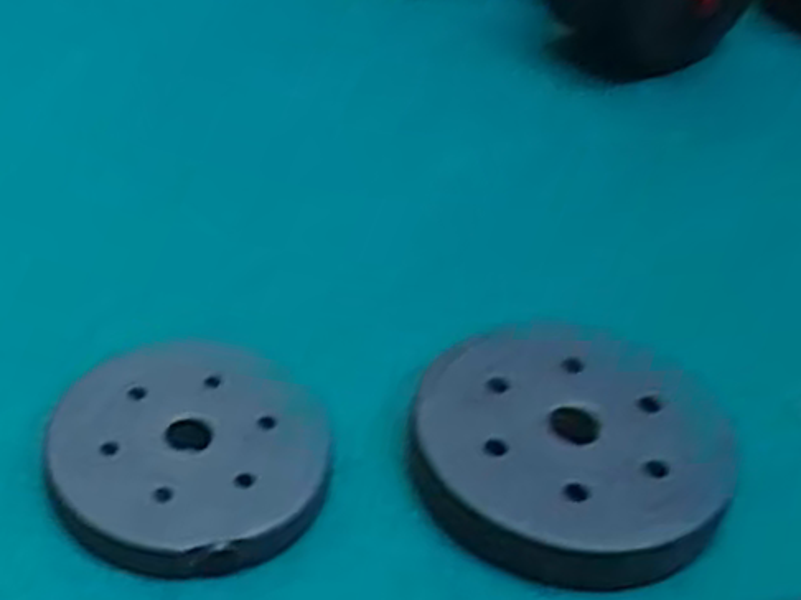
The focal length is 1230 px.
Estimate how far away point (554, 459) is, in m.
0.766
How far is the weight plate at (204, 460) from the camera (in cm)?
77.4
